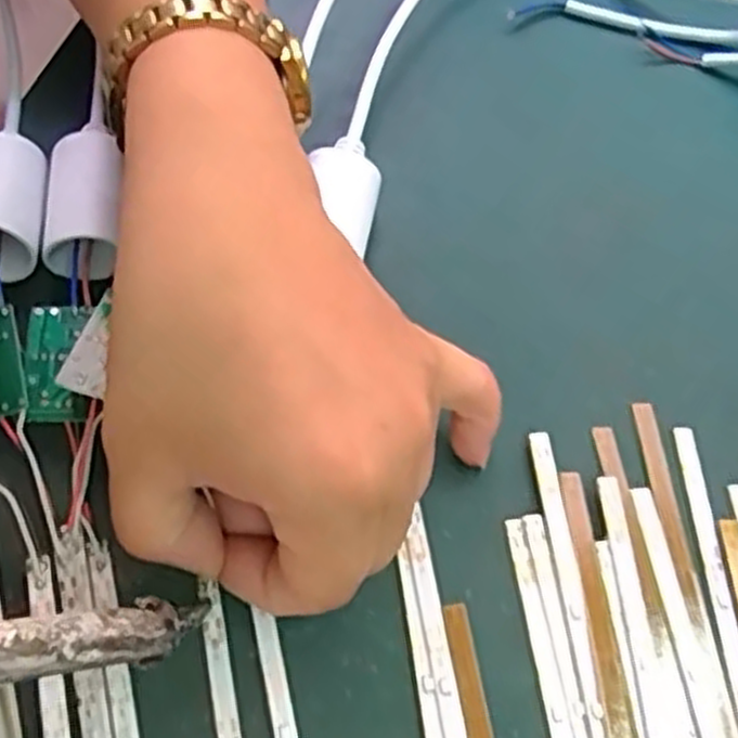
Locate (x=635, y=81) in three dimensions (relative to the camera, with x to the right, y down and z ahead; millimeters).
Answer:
(108, -118, 352)

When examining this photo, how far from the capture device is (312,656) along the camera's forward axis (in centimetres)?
24.5

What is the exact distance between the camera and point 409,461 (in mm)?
205

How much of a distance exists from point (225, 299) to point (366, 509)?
57 mm

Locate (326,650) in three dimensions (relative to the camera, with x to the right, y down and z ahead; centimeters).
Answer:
(-1.2, 7.7, 24.6)

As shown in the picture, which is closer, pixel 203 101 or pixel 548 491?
pixel 203 101

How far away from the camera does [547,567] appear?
26.2cm

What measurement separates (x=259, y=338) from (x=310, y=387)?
16 millimetres

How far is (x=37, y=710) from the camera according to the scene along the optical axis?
8.44 inches

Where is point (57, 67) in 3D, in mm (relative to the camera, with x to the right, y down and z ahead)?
(-121, -116, 315)

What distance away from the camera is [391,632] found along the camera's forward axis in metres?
0.250

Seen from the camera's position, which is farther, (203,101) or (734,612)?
(734,612)

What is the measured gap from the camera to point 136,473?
0.213 metres

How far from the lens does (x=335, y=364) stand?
0.195 meters

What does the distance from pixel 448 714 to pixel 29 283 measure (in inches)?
7.14

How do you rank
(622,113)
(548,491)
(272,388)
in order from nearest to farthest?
(272,388) → (548,491) → (622,113)

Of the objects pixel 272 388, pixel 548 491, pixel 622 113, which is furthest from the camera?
pixel 622 113

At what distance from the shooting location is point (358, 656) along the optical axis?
24.7 centimetres

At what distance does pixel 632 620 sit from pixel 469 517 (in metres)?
0.052

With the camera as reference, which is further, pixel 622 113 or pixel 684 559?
pixel 622 113

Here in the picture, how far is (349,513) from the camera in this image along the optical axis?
19.4 centimetres

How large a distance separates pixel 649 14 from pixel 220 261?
0.862 ft

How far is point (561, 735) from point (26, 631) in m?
0.143
